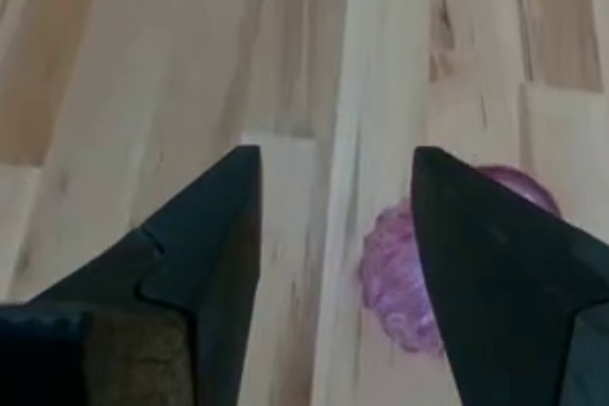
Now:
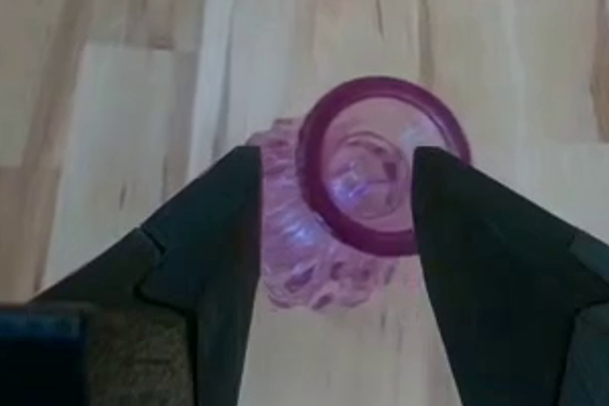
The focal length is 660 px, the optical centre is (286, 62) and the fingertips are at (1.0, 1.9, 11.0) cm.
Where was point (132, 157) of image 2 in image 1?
[282, 225]
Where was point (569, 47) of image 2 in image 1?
out of view
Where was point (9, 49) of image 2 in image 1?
[183, 137]
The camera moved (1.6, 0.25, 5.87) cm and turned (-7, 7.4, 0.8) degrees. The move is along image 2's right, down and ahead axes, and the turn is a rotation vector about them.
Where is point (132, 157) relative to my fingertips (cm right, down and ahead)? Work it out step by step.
In image 1: (282, 225)
Lens distortion: small
With the camera's turn undone = (282, 225) rotated by (7, -7.4, -0.8) degrees = (199, 143)
Disparity in x = 199 − 132 = 67 px
Pixels from centre = 199 − 286 = -87 px
Depth = (focal length × move right − pixels from centre × move ahead) ÷ disparity = (660 × 1.6 − (-87) × 5.87) ÷ 67 = (1056 − (-510.69)) ÷ 67 = 1566.69 ÷ 67 = 23.4 cm
Right of the camera = (x − centre x) × depth ÷ focal length = (132 − 286) × 23.4 ÷ 660 = -5.5 cm
Down from the camera = (y − centre y) × depth ÷ focal length = (157 − 62) × 23.4 ÷ 660 = 3.4 cm
From the fingertips = (right, down, depth) − fingertips = (-5.5, 3.4, 23.4) − (1.0, 1.9, 11.0) = (-6.5, 1.5, 12.4) cm
Between the fingers? no
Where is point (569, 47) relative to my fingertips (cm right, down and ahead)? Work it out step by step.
In image 1: out of view, so can't triangulate
Depth ≈ 28.1 cm
Right of the camera = (x − centre x) × depth ÷ focal length = (569 − 286) × 28.1 ÷ 660 = 12.0 cm
Down from the camera = (y − centre y) × depth ÷ focal length = (47 − 62) × 28.1 ÷ 660 = -0.6 cm
From the fingertips = (right, down, depth) − fingertips = (12.0, -0.6, 28.1) − (1.0, 1.9, 11.0) = (11.0, -2.5, 17.1) cm
Between the fingers? no
